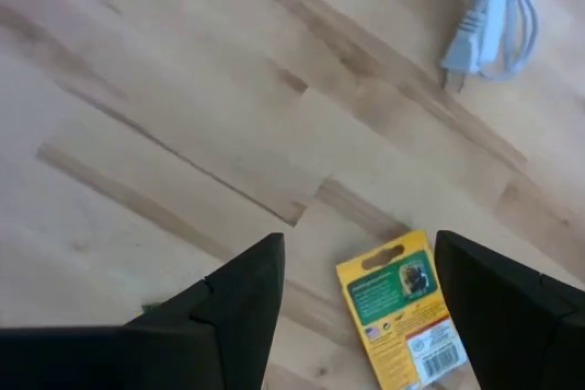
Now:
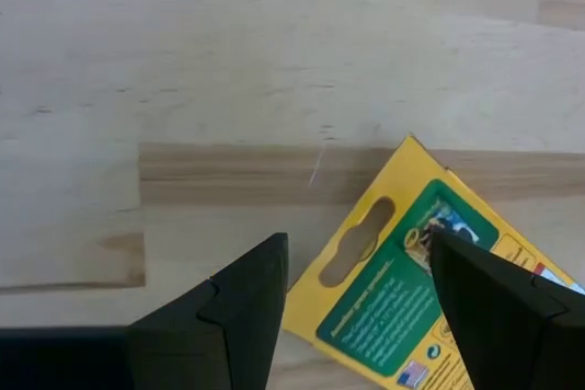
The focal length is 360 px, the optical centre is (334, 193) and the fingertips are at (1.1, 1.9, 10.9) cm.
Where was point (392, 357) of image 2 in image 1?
[368, 317]
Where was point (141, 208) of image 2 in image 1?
[312, 197]
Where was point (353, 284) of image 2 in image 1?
[372, 273]
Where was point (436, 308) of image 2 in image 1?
[397, 305]
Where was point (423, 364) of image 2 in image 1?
[379, 329]
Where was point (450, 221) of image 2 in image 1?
[421, 270]
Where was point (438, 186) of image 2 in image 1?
[423, 253]
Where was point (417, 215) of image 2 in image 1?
[410, 260]
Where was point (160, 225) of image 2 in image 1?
[315, 208]
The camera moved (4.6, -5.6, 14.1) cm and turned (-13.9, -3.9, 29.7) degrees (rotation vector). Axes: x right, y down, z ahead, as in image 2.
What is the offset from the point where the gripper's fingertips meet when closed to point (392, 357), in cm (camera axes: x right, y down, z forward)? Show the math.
Same point in image 1: (368, 317)
Lens distortion: small
With the camera's turn undone = (368, 317) rotated by (13.9, 3.9, -29.7) degrees = (424, 192)
Shift in y = 192 − 357 = -165 px
Pixels from centre = 192 − 193 = -1 px
Depth = (focal length × move down − pixels from centre × move ahead) / shift = (360 × (-5.6) − (-1) × 14.1) / (-165) = (-2016 − (-14.1)) / (-165) = -2001.9 / (-165) = 12.1 cm
Right of the camera = (x − centre x) × depth / focal length = (392 − 334) × 12.1 / 360 = 1.9 cm
Down from the camera = (y − centre y) × depth / focal length = (357 − 193) × 12.1 / 360 = 5.5 cm
From the fingertips = (right, down, depth) − fingertips = (1.9, 5.5, 12.1) − (1.1, 1.9, 10.9) = (0.8, 3.6, 1.2) cm
Between the fingers? no
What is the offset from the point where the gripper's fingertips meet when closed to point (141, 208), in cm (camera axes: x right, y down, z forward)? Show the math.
Same point in image 1: (312, 197)
Lens distortion: small
With the camera's turn undone = (312, 197) rotated by (13.9, 3.9, -29.7) degrees = (318, 117)
Shift in x = 318 − 141 = 177 px
Pixels from centre = 318 − 334 = -16 px
Depth = (focal length × move right − pixels from centre × move ahead) / shift = (360 × 4.6 − (-16) × 14.1) / 177 = (1656 − (-225.6)) / 177 = 1881.6 / 177 = 10.6 cm
Right of the camera = (x − centre x) × depth / focal length = (141 − 334) × 10.6 / 360 = -5.7 cm
Down from the camera = (y − centre y) × depth / focal length = (208 − 193) × 10.6 / 360 = 0.4 cm
From the fingertips = (right, down, depth) − fingertips = (-5.7, 0.4, 10.6) − (1.1, 1.9, 10.9) = (-6.8, -1.5, -0.3) cm
Between the fingers? no
